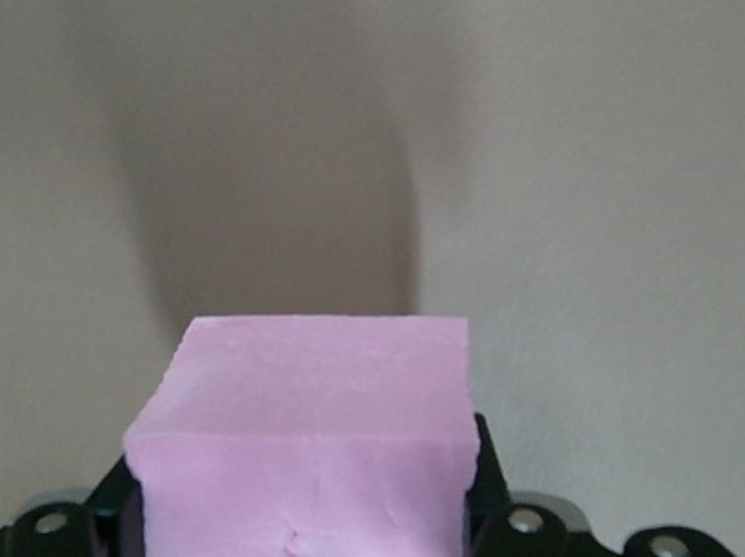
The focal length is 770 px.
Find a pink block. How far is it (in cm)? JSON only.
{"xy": [303, 448], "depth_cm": 12.6}
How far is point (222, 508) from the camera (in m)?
0.13
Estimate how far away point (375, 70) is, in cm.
20.5
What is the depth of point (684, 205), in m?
0.21
